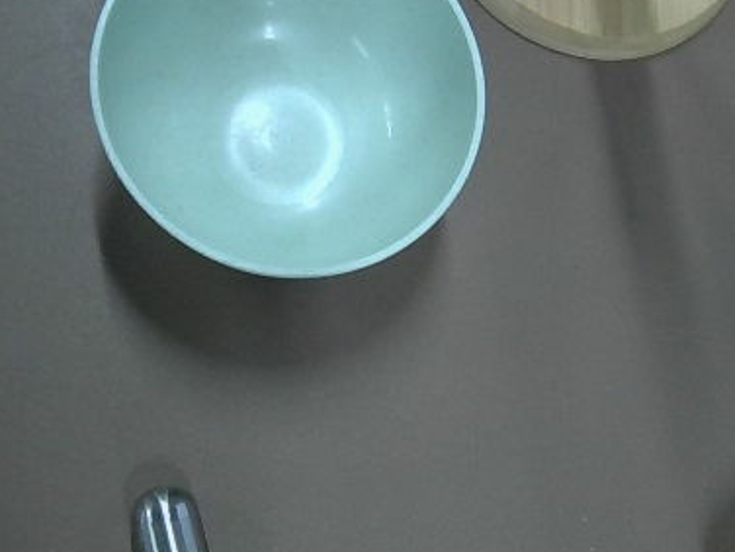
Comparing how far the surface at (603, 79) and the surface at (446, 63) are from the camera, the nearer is the surface at (446, 63).
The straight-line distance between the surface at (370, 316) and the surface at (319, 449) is 6cm.
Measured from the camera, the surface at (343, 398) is 35cm away.
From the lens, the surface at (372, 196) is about 34cm away.
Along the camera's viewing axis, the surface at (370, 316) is 36cm out.
